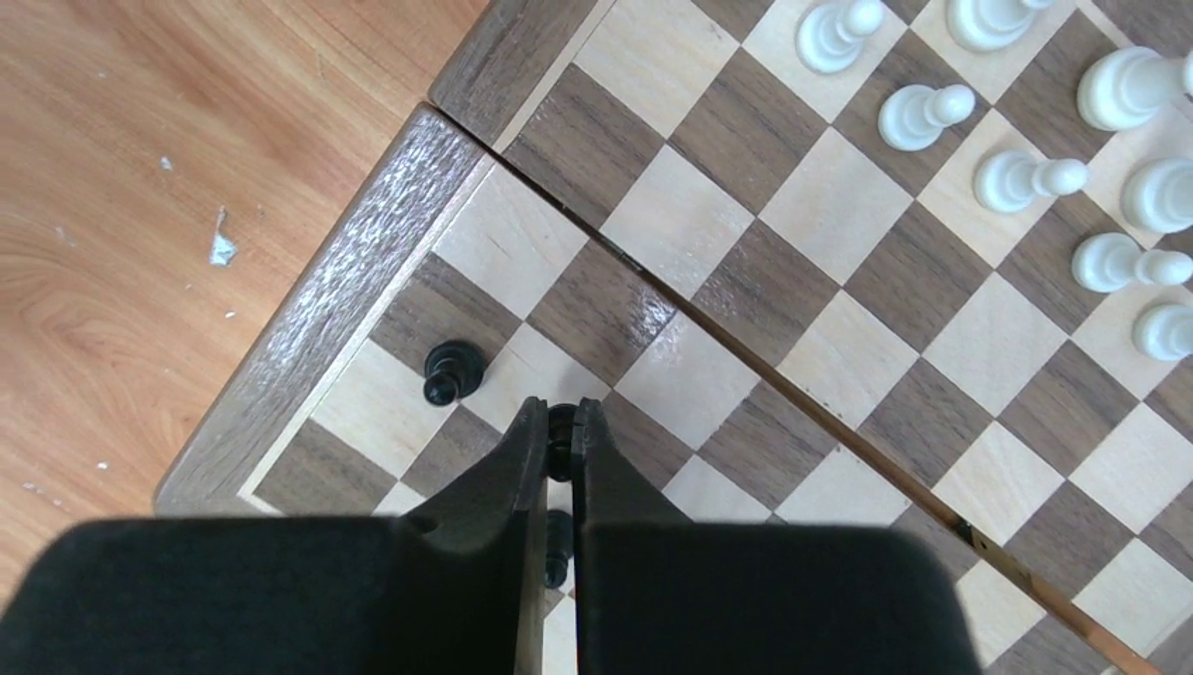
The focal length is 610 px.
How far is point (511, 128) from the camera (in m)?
0.152
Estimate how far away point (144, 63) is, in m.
0.173
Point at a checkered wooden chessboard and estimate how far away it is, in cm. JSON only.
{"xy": [901, 296], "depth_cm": 16.4}
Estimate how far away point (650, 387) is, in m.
0.168
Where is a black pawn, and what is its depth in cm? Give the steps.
Location: (453, 369)
Edges: (424, 371), (483, 375)
Span in pixels = sqrt((483 - 424)^2 + (375 - 371)^2) = 59 px
Actual span ≈ 1.5 cm
Distance = focal length * actual span / span in pixels = 610 * 1.5 / 59 = 15.5 cm
